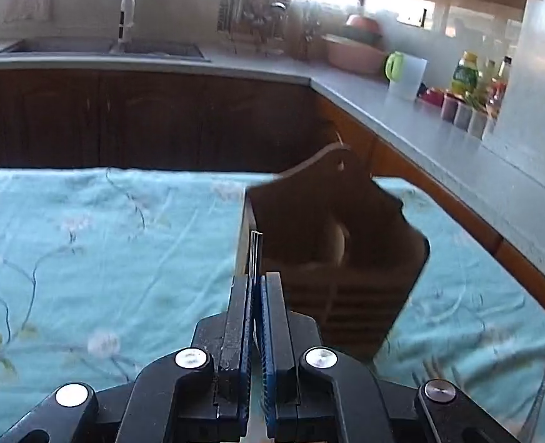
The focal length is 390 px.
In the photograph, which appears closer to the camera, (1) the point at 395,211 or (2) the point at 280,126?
(1) the point at 395,211

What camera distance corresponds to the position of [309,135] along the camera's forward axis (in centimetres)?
129.0

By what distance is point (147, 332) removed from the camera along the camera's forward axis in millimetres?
333

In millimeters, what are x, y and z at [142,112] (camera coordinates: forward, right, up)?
(1186, -427, 354)

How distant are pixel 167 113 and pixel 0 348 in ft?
3.501

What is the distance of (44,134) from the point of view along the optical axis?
111.5 cm

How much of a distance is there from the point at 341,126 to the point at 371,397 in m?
1.089

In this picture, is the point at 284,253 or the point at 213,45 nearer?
the point at 284,253

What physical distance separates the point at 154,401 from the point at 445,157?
843 mm

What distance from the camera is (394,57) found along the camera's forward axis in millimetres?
1205

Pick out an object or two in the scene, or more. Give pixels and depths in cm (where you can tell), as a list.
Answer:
- metal fork (255, 254)
- table (52, 263): 37.2 cm
- wooden utensil holder (334, 238): 29.6 cm
- sink (96, 48)

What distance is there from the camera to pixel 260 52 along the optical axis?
5.080 feet

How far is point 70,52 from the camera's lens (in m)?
1.143

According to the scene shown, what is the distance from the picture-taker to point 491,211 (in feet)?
1.955

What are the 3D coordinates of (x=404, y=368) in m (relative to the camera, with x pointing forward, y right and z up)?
(0.350, 0.131, -0.148)

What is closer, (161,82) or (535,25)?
(535,25)

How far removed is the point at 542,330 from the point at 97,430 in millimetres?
539

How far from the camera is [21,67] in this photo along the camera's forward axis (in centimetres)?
96.8
